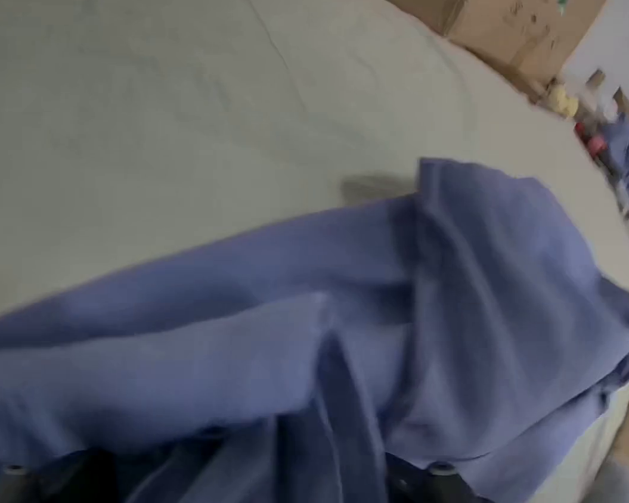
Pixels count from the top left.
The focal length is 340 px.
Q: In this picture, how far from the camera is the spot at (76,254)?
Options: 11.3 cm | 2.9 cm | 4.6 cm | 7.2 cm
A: 11.3 cm
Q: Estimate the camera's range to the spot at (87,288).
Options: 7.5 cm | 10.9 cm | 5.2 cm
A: 10.9 cm
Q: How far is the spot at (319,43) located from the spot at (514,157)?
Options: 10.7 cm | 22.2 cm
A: 22.2 cm
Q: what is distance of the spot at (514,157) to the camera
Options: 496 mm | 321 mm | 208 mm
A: 321 mm
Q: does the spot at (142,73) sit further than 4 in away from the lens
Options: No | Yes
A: Yes
